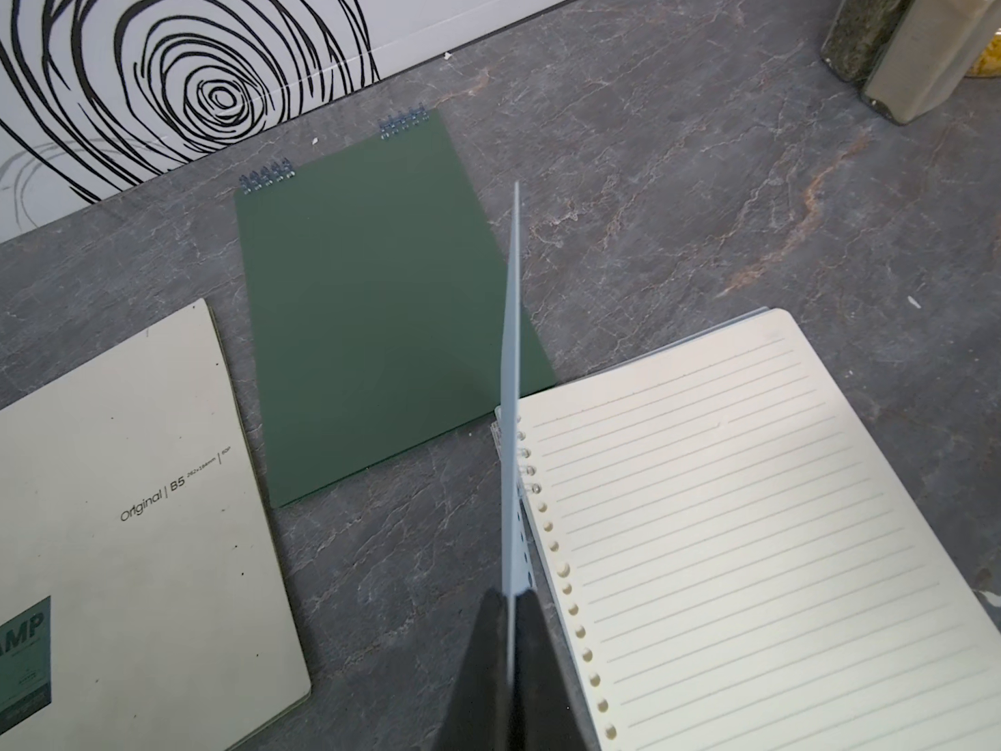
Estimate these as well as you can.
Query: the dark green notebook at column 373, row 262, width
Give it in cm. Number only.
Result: 18.6
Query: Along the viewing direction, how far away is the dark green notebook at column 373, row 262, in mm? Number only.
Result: 345
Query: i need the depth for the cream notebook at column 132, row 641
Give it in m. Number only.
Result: 0.252
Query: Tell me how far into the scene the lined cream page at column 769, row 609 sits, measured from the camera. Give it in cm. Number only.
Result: 22.3
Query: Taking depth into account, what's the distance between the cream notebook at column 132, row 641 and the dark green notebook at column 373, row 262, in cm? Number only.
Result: 25.3
